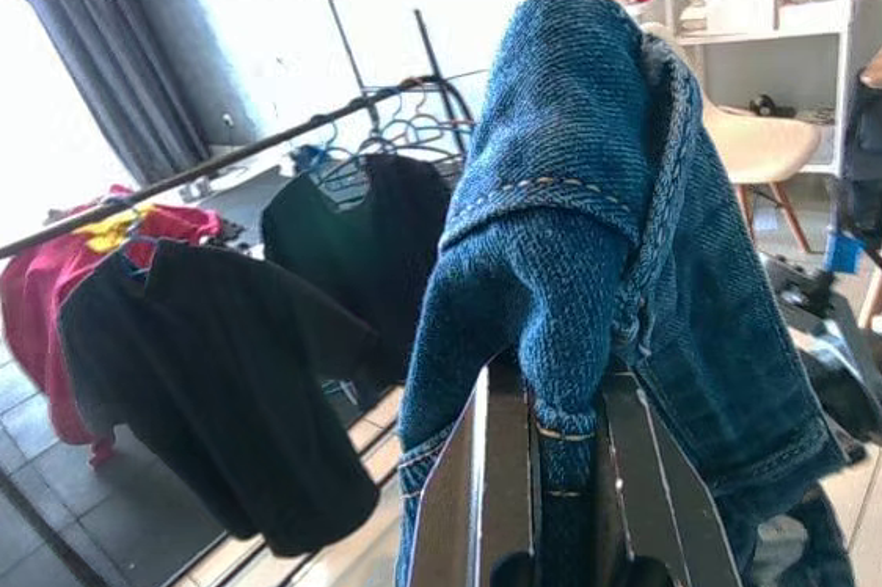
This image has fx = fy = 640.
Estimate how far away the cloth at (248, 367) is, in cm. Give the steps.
Actual span ≈ 32.6 cm
Edge pixels: (171, 469), (310, 287)
Span in pixels = √((310 - 171)² + (469 - 287)²) = 229 px
Distance = focal length · actual span / span in pixels = 640 · 32.6 / 229 = 91.1 cm
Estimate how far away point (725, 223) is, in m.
0.127
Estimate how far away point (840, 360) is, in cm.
33.7
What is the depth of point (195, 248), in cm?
85.7
